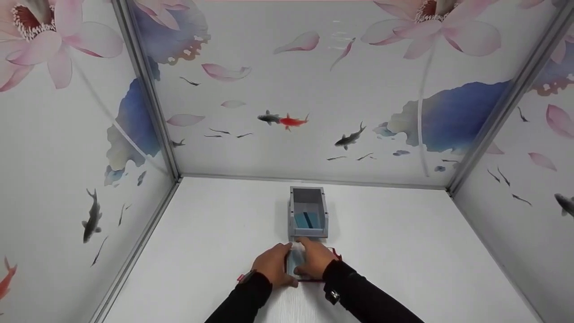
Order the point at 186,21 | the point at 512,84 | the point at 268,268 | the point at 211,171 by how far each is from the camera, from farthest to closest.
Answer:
the point at 211,171 > the point at 512,84 > the point at 186,21 > the point at 268,268

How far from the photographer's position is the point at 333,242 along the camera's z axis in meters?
0.784

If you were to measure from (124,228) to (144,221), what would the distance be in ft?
0.436

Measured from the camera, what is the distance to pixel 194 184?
100.2cm

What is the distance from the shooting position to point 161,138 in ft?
3.039

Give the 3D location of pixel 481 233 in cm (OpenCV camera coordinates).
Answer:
(75.2, 27.6, 90.1)

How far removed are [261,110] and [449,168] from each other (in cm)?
80.6

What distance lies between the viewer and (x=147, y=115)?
84.1 centimetres

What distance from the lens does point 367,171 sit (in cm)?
102.0

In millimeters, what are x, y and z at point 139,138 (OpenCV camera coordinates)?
(-484, -74, 803)

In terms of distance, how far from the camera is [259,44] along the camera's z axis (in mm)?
737

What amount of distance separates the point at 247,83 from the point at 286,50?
171 millimetres

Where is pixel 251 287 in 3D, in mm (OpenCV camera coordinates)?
(-71, 290, 549)

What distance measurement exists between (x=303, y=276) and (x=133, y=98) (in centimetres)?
75.4

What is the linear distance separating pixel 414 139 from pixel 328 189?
0.385 metres

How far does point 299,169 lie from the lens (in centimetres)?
103.9

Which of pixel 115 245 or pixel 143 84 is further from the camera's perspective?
pixel 143 84

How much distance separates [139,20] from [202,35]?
0.182 m

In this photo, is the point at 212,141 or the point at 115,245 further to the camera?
the point at 212,141

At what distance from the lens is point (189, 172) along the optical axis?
1078mm

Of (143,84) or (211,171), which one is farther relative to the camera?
(211,171)

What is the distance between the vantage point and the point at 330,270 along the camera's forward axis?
0.576 m

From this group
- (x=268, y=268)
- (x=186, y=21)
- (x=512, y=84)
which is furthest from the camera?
(x=512, y=84)
